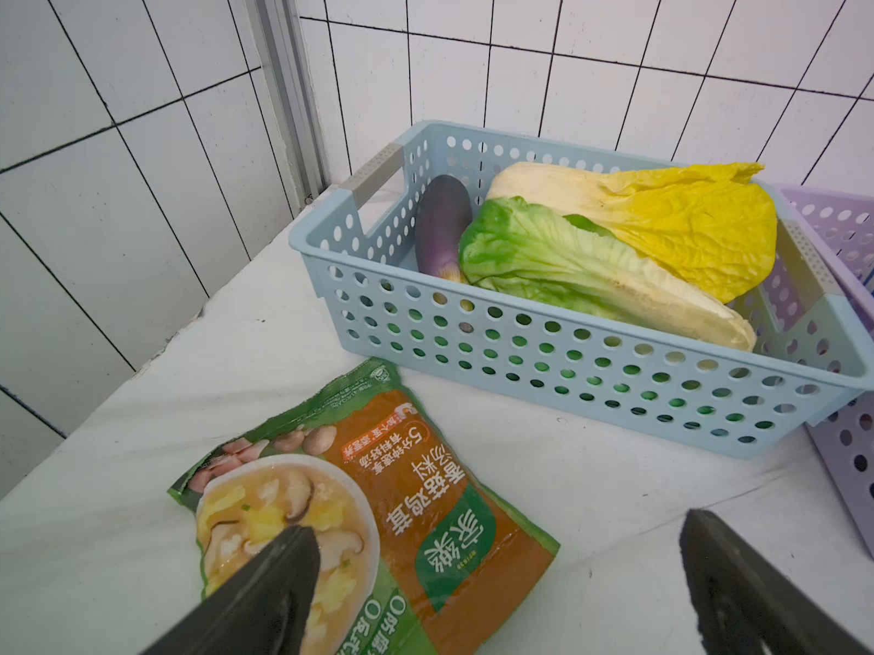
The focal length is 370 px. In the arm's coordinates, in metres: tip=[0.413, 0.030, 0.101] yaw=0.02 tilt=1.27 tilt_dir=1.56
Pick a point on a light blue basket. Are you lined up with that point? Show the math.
Light blue basket: pixel (709, 397)
Spot straight below the gripper: (461, 605)
Error right in the picture ≈ 0.120 m
Error up in the picture ≈ 0.078 m
Picture right, in the arm's axes = (cos(yaw), sin(yaw)) = (cos(0.02), sin(0.02)) = (1.000, 0.020)
Picture up, in the arm's axes = (-sin(yaw), cos(yaw)) = (-0.020, 1.000)
Move = error right * picture right + error up * picture up = 0.120 * (1.000, 0.020) + 0.078 * (-0.020, 1.000) = (0.118, 0.080) m
Target = tip + move = (0.413, 0.030) + (0.118, 0.080) = (0.531, 0.110) m
Distance to move = sqrt(0.118^2 + 0.080^2) = 0.143 m
Lined up (within 0.02 m)? 0.143 >= 0.02, so no
